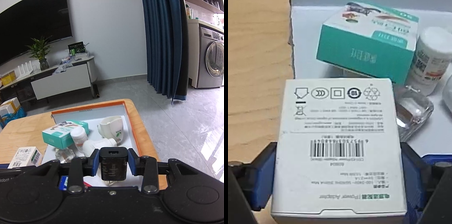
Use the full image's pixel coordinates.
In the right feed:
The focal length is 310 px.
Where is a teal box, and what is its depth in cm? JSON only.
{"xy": [370, 45], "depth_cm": 21.9}
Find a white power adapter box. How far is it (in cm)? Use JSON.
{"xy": [339, 149], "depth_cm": 13.4}
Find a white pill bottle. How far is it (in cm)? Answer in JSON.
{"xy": [432, 55], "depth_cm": 23.3}
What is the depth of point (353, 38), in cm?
22.0
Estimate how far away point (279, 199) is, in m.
0.118
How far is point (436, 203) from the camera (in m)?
0.077
